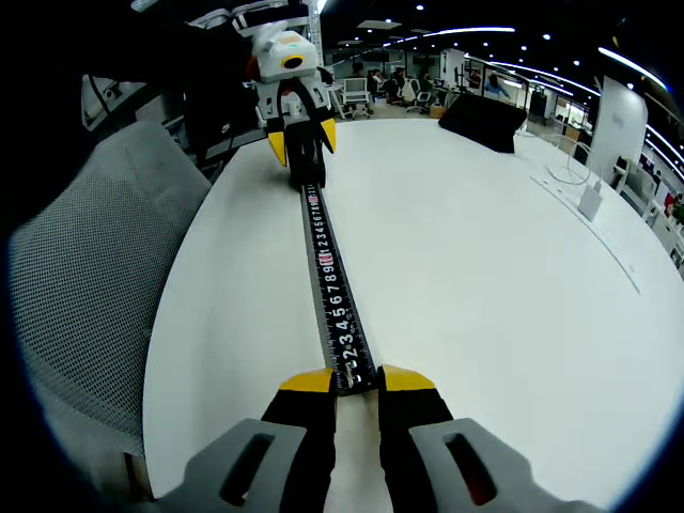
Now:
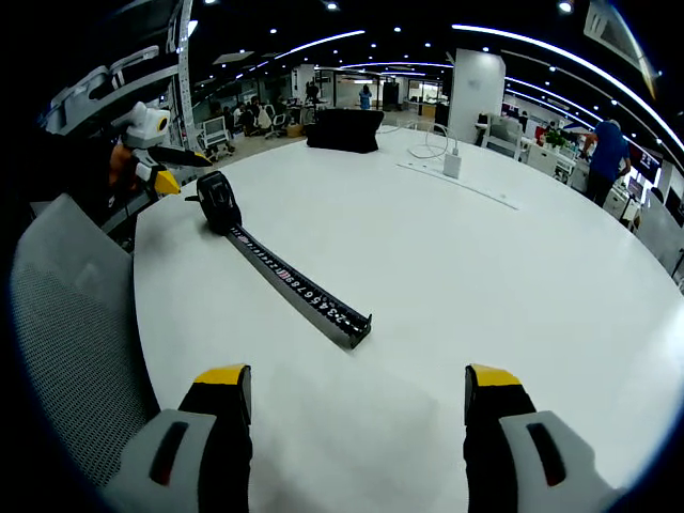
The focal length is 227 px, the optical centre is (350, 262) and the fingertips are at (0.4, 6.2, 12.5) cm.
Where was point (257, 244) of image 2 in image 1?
[324, 210]
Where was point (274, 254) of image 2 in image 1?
[331, 229]
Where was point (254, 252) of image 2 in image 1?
[313, 219]
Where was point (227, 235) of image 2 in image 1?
[300, 191]
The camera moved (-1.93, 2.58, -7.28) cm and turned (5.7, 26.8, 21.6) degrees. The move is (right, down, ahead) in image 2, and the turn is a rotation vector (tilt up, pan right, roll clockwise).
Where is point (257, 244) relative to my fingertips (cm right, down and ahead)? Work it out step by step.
In image 1: (324, 210)
Lens distortion: too large to triangulate
Estimated depth ≈ 26.3 cm
Right of the camera ≈ -11.5 cm
Down from the camera ≈ -2.3 cm
Offset = (right, down, depth) − fingertips = (-11.5, -2.3, 26.3) − (0.4, 6.2, 12.5) = (-11.9, -8.5, 13.8) cm
Between the fingers? no
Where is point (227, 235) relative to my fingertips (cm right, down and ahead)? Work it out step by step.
In image 1: (300, 191)
Lens distortion: too large to triangulate
Estimated depth ≈ 29.1 cm
Right of the camera ≈ -17.8 cm
Down from the camera ≈ -3.9 cm
Offset = (right, down, depth) − fingertips = (-17.8, -3.9, 29.1) − (0.4, 6.2, 12.5) = (-18.2, -10.1, 16.6) cm
Between the fingers? no
